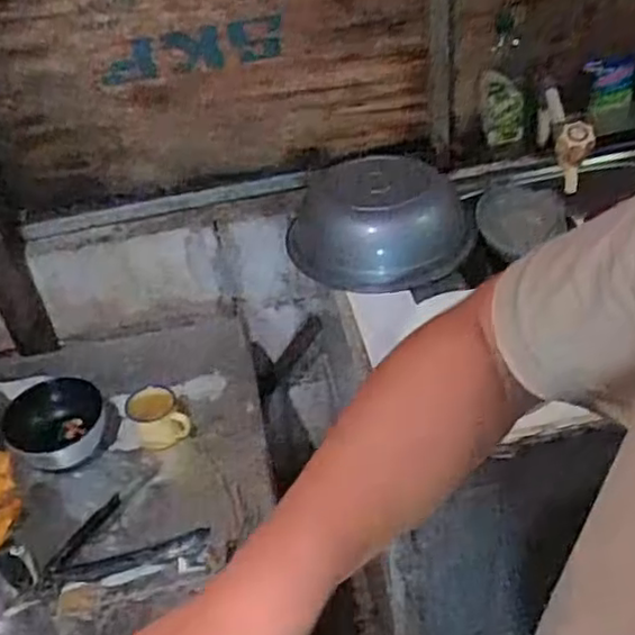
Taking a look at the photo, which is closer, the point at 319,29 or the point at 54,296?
the point at 319,29

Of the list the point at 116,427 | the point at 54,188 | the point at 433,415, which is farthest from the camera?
the point at 54,188

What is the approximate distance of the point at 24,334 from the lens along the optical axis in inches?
57.46

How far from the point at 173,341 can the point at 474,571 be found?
0.68 meters

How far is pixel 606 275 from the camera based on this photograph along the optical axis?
1.214 ft

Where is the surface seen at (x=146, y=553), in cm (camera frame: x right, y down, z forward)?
(-22.7, 31.4, 101.9)

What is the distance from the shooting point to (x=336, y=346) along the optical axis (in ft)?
5.41

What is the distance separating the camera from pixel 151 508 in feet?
3.55

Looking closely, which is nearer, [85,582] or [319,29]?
[85,582]

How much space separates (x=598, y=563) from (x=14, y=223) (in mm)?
1271

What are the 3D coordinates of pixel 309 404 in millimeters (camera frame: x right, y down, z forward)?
(-18, 194, 1713)

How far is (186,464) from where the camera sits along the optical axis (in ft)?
3.79

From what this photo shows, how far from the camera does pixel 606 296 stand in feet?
1.21

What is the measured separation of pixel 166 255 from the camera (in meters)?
1.46

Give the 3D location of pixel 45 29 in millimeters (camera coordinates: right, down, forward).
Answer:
(-419, -443, 1178)

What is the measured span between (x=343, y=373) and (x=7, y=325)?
27.65 inches

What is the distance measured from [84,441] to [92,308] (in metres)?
0.39

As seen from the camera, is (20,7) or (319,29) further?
(319,29)

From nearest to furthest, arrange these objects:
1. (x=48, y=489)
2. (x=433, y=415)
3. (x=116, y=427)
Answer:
(x=433, y=415), (x=48, y=489), (x=116, y=427)

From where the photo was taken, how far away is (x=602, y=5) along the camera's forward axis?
1.33 m

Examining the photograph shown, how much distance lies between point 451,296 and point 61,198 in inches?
29.71

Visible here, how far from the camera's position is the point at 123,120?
1.33 meters

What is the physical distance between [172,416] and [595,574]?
882 millimetres
